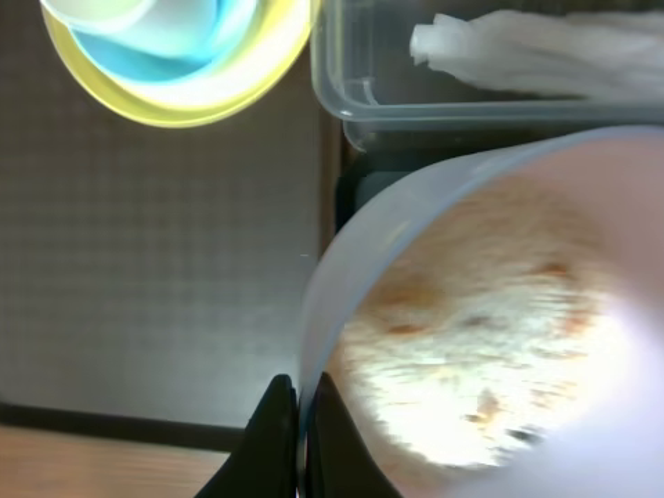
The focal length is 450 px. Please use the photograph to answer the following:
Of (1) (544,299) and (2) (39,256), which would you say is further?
(2) (39,256)

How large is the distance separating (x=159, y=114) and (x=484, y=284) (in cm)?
24.5

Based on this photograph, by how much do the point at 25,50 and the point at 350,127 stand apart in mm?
245

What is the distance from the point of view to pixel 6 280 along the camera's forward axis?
0.33 metres

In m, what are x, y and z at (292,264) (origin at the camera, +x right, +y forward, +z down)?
(-0.027, 0.298, 0.011)

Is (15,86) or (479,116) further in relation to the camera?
(15,86)

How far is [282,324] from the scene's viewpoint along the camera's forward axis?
0.994ft

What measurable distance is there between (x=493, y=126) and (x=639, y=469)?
7.59 inches

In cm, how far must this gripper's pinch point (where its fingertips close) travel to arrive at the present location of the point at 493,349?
6.3

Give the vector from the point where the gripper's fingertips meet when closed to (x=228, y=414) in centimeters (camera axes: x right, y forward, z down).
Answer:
(-6.6, 22.1, 8.4)

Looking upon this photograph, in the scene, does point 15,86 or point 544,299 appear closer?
point 544,299

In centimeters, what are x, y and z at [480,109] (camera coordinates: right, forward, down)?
(8.5, 26.5, -8.0)

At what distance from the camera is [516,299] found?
12.6cm

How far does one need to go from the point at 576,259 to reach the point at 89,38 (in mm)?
270

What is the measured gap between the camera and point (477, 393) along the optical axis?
0.13 meters

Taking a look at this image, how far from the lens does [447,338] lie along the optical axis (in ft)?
0.41

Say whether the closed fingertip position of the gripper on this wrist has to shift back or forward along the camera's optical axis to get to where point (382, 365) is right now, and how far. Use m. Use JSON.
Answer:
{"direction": "forward", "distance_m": 0.030}

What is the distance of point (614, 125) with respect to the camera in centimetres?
25.6

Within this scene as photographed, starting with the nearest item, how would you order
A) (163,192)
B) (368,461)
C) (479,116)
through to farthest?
(368,461) → (479,116) → (163,192)

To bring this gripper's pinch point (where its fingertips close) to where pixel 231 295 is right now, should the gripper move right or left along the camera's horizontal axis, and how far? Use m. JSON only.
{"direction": "left", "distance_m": 0.062}

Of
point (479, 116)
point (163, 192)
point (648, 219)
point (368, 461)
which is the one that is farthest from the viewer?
point (163, 192)

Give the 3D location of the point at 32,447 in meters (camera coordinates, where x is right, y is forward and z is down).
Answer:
(-0.242, 0.342, 0.161)

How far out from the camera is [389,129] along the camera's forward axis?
27.6cm

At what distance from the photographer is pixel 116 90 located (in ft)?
0.95

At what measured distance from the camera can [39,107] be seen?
12.16 inches

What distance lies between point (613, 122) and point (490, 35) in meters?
0.08

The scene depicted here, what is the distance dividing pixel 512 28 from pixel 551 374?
19.2 cm
